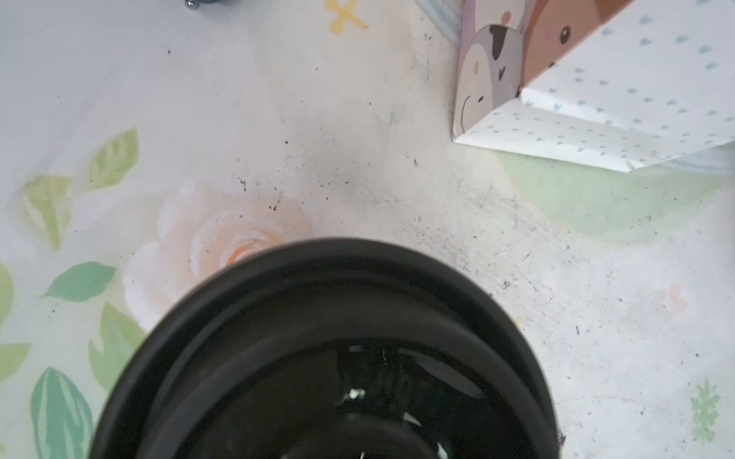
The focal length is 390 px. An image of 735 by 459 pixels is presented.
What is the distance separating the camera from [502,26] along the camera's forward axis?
0.598 feet

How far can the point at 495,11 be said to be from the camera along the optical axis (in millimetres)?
191

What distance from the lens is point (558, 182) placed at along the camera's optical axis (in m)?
0.235

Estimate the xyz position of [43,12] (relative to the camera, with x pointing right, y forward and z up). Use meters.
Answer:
(-0.146, 0.177, 0.091)

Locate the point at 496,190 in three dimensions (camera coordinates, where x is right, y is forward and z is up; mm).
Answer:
(71, 224, 20)

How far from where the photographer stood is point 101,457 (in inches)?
2.40

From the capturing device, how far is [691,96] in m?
0.155

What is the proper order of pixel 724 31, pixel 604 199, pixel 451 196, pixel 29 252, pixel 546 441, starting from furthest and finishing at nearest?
1. pixel 604 199
2. pixel 451 196
3. pixel 29 252
4. pixel 724 31
5. pixel 546 441

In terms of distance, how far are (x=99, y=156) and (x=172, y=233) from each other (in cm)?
4.5

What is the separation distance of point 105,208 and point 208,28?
94mm

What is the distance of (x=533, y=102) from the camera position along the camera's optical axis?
173mm

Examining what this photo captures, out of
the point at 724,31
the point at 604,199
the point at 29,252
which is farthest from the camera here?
the point at 604,199

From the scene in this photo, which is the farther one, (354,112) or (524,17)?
(354,112)

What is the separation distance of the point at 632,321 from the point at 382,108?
7.32 inches

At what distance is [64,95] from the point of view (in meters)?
0.175

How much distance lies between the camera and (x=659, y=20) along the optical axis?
0.122 metres

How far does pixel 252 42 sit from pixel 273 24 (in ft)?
0.046

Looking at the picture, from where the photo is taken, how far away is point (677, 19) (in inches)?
4.76

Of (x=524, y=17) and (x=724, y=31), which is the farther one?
(x=524, y=17)

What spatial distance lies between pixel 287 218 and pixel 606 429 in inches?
8.25

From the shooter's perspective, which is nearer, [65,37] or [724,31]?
[724,31]

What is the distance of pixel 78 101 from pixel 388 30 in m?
0.154

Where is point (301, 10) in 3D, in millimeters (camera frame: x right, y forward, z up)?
(-34, 208, 104)
